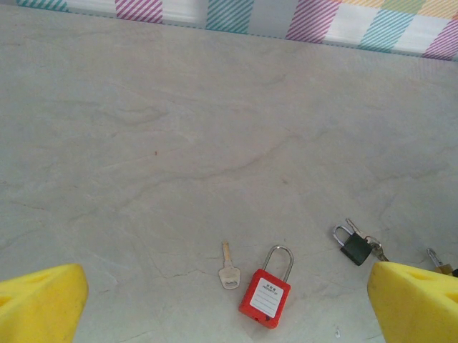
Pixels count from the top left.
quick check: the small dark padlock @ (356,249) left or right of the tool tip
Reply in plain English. Should be right.
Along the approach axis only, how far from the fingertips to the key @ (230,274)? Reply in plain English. Something like 16.0 cm.
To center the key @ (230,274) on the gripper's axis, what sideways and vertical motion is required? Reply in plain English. The sideways and vertical offset from the gripper's axis to the key @ (230,274) is 0.5 cm to the right and 16.5 cm down.
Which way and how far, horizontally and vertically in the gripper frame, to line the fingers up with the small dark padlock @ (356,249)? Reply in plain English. The gripper should go 16.0 cm to the right and 16.2 cm down.
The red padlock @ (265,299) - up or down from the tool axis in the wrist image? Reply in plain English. Shift down.
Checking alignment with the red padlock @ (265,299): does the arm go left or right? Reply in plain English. It's right for the red padlock @ (265,299).
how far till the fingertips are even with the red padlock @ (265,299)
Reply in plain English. 12.9 cm or so.
